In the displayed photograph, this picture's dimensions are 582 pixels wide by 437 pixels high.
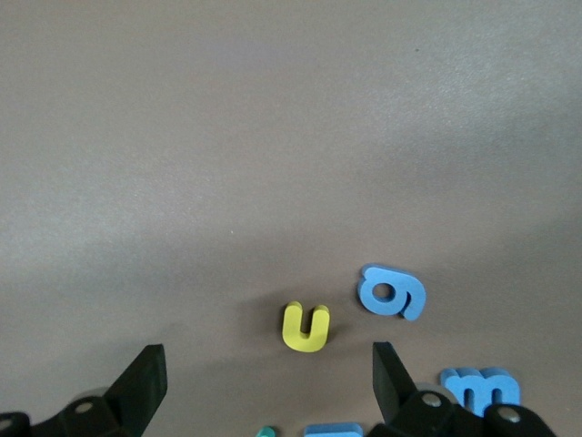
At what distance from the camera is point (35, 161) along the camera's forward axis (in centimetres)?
19.9

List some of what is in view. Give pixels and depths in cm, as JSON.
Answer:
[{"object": "blue letter", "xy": [393, 291], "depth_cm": 18.4}]

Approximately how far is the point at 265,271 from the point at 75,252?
0.112 metres

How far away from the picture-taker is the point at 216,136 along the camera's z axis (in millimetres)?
187

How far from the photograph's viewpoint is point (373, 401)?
195 millimetres

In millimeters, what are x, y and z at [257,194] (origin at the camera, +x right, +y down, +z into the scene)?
(-19, -14, 188)

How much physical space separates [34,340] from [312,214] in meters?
0.184

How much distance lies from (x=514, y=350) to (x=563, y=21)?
16.5 centimetres

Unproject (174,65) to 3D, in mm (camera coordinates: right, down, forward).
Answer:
(-63, -82, 186)

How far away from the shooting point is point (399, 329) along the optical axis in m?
0.189

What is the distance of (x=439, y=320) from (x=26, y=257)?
238mm

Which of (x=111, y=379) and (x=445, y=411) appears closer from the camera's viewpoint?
(x=445, y=411)

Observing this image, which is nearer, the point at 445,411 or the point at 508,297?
the point at 445,411

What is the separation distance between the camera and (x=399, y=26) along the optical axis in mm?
173

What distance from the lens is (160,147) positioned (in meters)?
0.191

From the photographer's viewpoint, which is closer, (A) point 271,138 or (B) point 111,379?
(A) point 271,138

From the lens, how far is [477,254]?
181mm

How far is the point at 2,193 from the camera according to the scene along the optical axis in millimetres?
203
